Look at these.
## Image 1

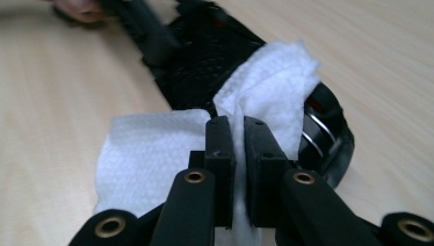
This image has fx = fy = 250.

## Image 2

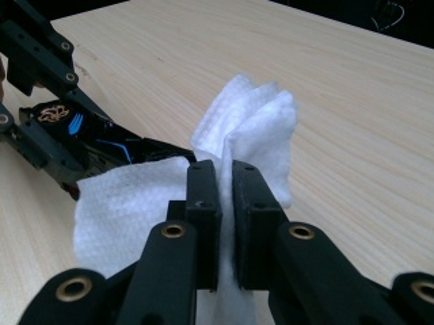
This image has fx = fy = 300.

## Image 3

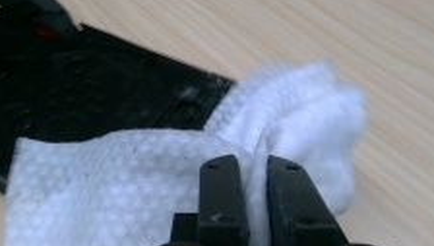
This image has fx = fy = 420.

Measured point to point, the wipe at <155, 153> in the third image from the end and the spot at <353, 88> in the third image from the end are 16 cm apart.
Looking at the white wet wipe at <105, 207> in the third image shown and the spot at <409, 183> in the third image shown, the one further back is the spot at <409, 183> in the third image shown.
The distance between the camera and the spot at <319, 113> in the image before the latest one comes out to 27 cm.
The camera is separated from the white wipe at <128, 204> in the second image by 11 cm.
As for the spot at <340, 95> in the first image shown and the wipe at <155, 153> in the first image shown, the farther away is the spot at <340, 95> in the first image shown.
